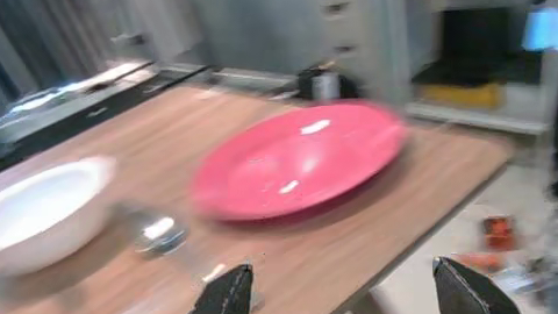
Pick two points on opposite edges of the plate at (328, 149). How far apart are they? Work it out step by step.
Real span ≈ 20.8 cm
Edges: (192, 195), (405, 124)
Span in pixels = √((405 - 192)² + (195 - 124)²) = 225 px
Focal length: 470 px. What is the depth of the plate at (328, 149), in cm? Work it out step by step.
Depth = focal length · real span / span in pixels = 470 · 20.8 / 225 = 43.4 cm
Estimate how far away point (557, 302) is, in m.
0.999
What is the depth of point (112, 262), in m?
0.420
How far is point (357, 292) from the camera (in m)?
0.304
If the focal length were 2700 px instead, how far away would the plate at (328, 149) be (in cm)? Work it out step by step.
Depth = focal length · real span / span in pixels = 2700 · 20.8 / 225 = 249.6 cm
